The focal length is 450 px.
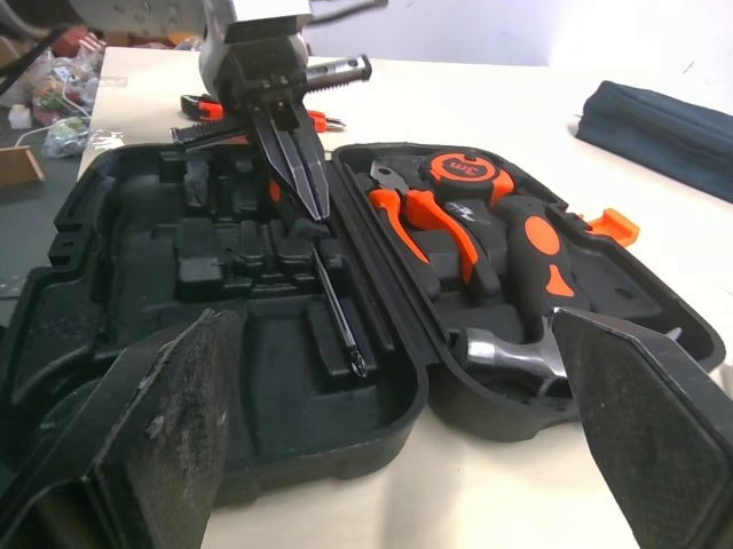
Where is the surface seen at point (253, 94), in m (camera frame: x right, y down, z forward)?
(-0.060, -0.095, 0.242)

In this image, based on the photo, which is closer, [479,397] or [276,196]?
[479,397]

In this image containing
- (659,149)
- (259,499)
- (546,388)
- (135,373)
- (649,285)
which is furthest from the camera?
(659,149)

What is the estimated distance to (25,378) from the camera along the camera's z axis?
0.156 metres

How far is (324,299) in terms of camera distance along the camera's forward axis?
22.3 centimetres

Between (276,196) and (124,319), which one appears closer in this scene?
(124,319)

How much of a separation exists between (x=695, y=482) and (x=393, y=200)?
9.42 inches

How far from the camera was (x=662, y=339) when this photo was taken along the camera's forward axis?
7.2cm

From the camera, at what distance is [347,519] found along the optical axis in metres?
0.153

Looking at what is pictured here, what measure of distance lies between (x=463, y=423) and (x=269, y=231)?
0.144 metres

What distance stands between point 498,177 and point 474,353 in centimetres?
17.7

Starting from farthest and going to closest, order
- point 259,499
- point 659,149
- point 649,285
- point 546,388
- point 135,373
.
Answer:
point 659,149 > point 649,285 > point 546,388 > point 259,499 > point 135,373

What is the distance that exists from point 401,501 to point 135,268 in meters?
0.172

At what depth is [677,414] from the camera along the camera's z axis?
61 mm

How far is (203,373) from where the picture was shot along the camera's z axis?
3.02 inches

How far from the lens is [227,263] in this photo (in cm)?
23.2

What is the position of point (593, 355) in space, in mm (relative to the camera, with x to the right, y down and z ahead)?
(42, 16, 84)

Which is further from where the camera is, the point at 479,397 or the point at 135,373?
the point at 479,397

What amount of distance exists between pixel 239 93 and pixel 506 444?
0.217 m

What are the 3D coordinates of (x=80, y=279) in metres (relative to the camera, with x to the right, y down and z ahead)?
(-0.125, 0.004, 0.198)

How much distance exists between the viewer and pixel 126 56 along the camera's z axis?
569 millimetres

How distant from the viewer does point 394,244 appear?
244 mm
